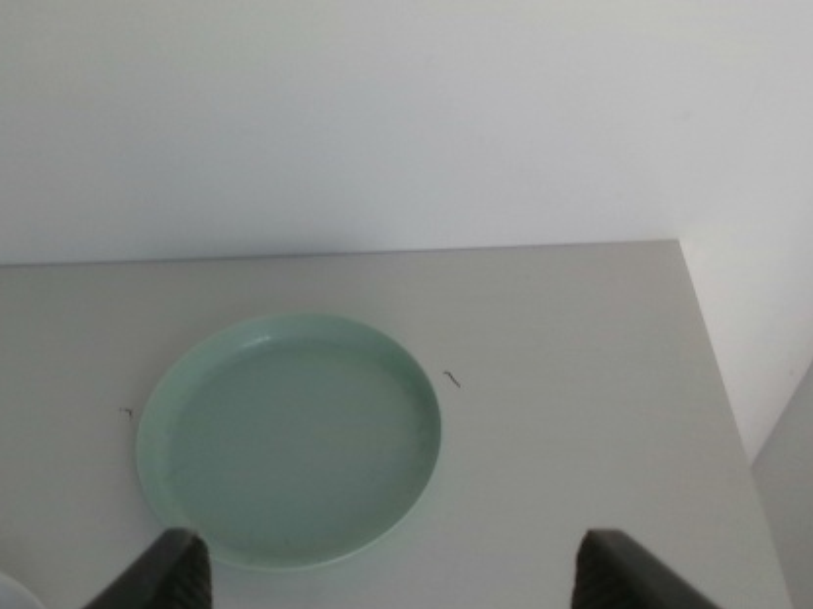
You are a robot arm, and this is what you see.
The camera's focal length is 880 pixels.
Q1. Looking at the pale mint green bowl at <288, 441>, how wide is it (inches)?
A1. About 7.3 in.

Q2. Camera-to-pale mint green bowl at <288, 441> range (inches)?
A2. About 21.6 in.

